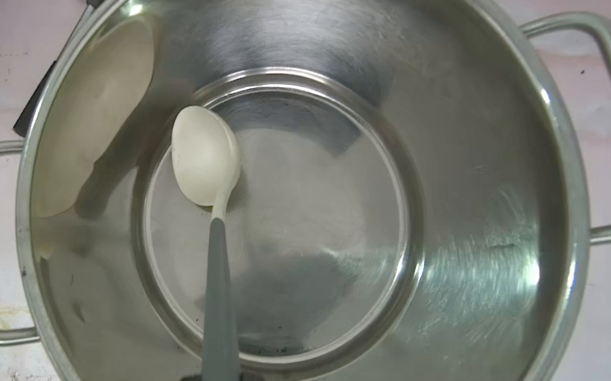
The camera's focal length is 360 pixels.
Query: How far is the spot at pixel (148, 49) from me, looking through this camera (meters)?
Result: Looks like 0.220 m.
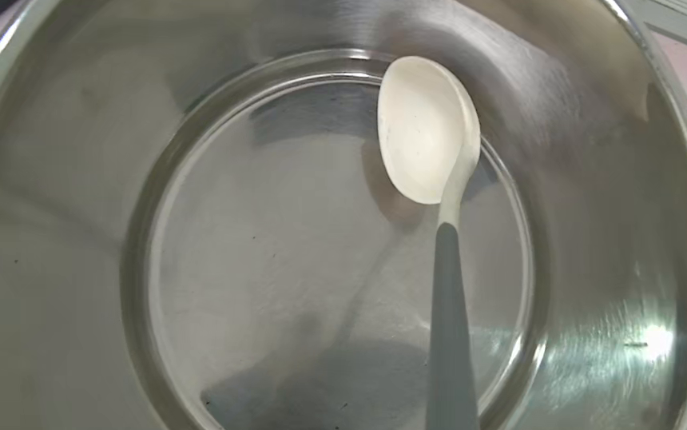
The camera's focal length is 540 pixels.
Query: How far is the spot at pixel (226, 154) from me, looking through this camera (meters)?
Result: Looks like 0.353 m.
